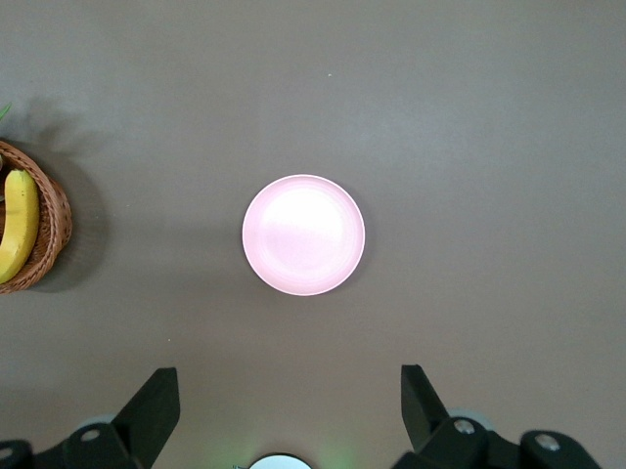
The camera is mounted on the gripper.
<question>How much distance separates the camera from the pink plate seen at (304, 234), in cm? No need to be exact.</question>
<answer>62 cm or so.</answer>
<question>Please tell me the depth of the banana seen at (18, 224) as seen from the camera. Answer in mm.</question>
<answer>Around 588 mm.</answer>
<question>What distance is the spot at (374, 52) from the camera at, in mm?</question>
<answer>Around 583 mm.</answer>
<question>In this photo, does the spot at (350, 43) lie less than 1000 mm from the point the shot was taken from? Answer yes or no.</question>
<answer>yes</answer>
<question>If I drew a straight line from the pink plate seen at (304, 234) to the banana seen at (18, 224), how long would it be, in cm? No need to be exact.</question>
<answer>Approximately 45 cm.</answer>
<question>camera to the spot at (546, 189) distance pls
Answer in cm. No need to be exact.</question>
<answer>60 cm, roughly.</answer>
